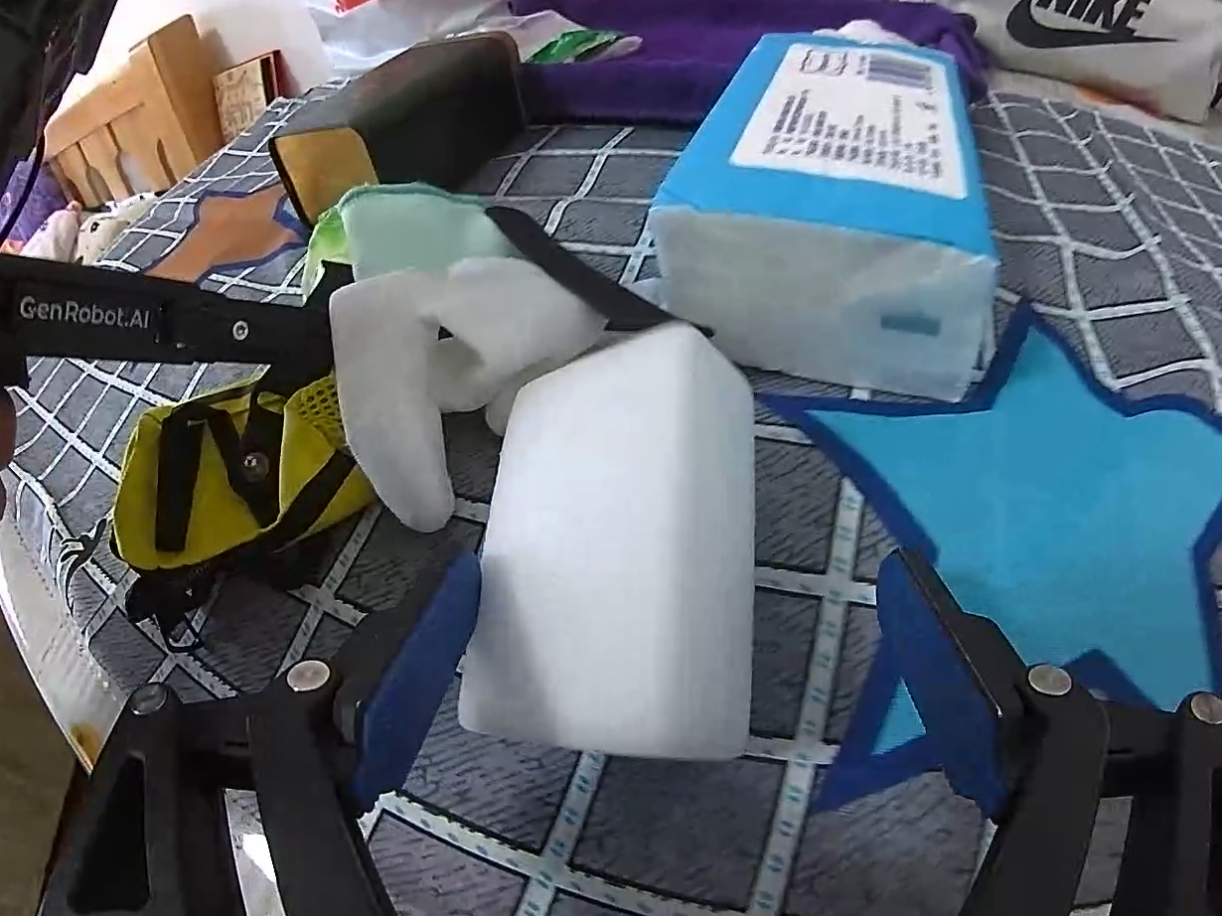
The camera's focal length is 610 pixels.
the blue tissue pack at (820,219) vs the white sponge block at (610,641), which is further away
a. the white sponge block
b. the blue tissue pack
b
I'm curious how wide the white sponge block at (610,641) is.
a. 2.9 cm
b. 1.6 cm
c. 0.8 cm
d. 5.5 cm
d
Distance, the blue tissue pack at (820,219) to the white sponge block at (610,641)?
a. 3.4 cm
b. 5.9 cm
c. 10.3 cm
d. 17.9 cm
c
